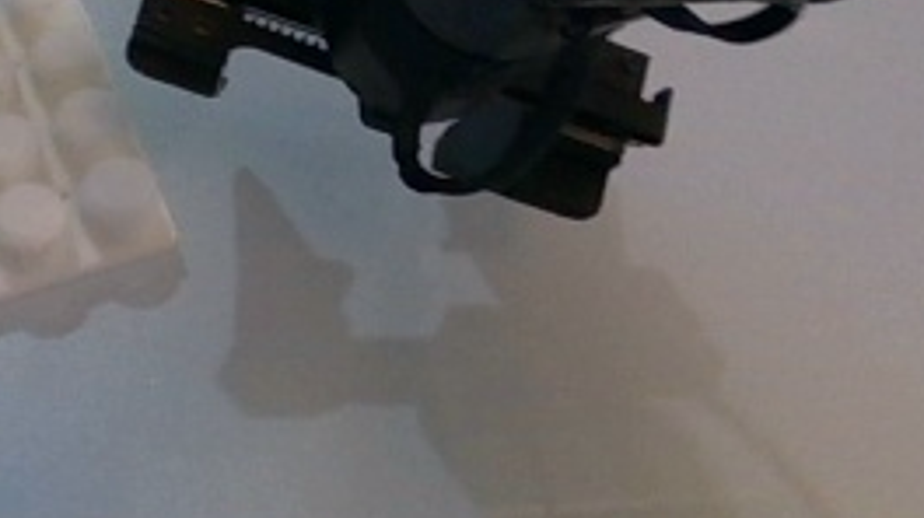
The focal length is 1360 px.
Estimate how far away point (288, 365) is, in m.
0.493
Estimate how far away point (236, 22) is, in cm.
41.1
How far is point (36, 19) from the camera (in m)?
0.528
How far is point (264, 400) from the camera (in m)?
0.461
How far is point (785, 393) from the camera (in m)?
0.472
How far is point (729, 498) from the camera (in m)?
0.476
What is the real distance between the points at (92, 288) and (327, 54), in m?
0.125
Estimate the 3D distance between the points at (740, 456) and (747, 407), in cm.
1.6
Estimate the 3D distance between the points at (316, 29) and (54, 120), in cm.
13.2
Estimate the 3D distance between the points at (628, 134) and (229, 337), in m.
0.149
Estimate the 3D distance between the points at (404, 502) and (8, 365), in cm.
13.7
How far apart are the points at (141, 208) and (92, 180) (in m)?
0.020
